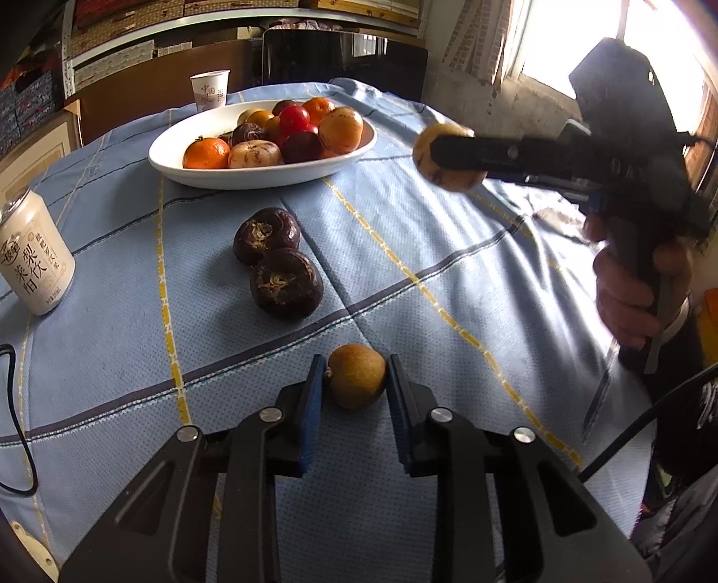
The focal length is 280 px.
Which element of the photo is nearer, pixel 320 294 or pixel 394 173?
pixel 320 294

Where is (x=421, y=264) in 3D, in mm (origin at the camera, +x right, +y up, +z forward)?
(48, 22, 196)

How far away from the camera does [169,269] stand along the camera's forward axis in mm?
159

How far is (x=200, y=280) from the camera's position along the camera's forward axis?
15.8cm

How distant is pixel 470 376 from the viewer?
0.142 m

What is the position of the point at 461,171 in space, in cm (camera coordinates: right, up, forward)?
(5.3, 6.2, 12.1)

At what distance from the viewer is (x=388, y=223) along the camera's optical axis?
222mm

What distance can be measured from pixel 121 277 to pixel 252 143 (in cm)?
15.6

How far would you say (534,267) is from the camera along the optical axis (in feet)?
0.715

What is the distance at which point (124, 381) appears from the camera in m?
0.108

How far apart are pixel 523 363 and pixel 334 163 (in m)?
0.205

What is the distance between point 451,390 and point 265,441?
0.342 ft

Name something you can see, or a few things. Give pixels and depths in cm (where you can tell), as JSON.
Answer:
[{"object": "paper cup", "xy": [209, 91], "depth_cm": 32.6}, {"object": "white oval bowl", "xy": [180, 168]}, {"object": "drink can", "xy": [32, 260]}, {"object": "black cable", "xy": [14, 404]}, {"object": "blue tablecloth", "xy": [449, 233], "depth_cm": 22.7}, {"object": "small brown fruit", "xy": [357, 376], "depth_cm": 11.2}]

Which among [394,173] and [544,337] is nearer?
[544,337]

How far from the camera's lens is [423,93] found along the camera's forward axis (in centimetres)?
137.2

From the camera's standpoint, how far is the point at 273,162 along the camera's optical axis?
20.3cm

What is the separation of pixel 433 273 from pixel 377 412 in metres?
0.109

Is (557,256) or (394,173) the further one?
(394,173)
